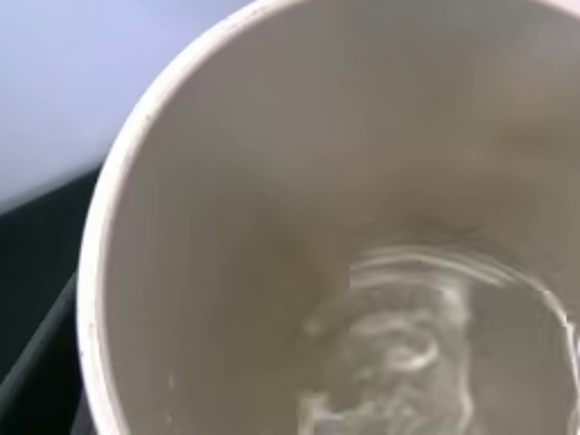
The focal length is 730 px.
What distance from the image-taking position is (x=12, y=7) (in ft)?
1.131

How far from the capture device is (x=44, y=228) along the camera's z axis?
0.438 meters

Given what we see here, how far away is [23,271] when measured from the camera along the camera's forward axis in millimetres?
430

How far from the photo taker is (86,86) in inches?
15.57

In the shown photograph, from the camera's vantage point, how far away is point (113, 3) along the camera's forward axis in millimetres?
359

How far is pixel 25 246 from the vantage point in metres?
0.436

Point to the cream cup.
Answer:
(445, 298)

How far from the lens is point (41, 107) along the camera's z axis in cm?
39.9

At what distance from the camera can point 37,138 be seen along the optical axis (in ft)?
1.367
